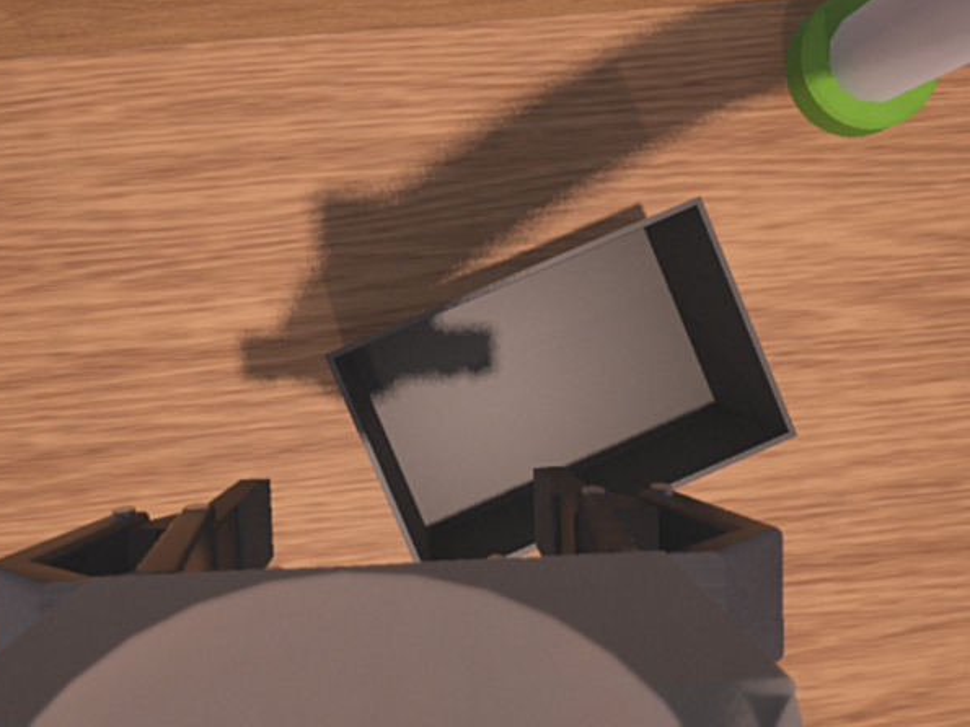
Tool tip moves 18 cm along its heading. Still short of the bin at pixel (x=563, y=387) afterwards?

yes

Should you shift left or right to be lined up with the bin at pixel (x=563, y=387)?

I'm going with right.

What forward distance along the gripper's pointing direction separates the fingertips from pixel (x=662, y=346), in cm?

Still 22.6 cm.

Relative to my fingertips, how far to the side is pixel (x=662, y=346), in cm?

Roughly 15.9 cm to the right for pixel (x=662, y=346).

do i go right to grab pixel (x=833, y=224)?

yes

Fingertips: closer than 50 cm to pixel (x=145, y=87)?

yes

